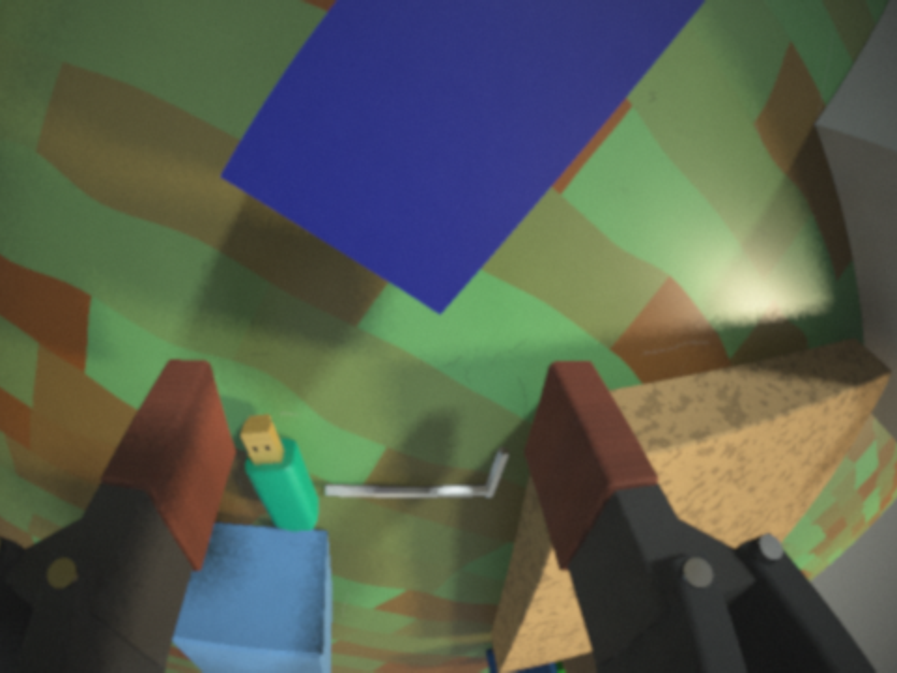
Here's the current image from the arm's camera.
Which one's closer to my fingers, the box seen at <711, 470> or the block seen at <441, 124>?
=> block
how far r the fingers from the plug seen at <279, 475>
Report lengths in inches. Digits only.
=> 1.7
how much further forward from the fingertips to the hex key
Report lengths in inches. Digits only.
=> 0.8
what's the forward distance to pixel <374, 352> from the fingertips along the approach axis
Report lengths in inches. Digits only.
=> 0.9
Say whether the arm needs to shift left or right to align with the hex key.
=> right
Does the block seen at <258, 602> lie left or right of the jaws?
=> left
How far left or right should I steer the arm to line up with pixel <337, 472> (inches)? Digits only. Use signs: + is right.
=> -0.5
